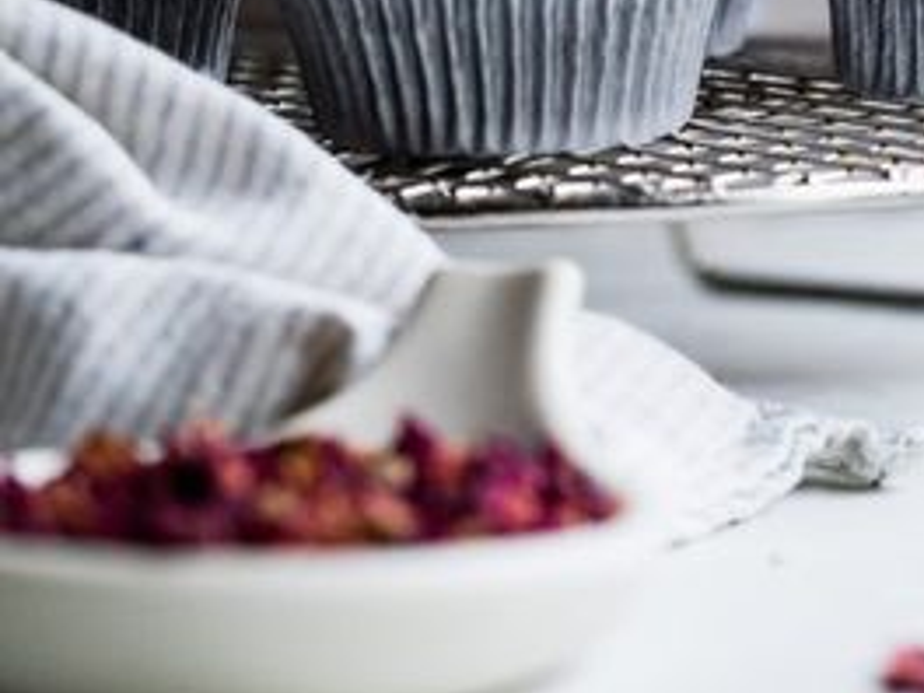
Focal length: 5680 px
The depth of the gray striped cupcake liner located at (502, 33) is 81.8 cm.
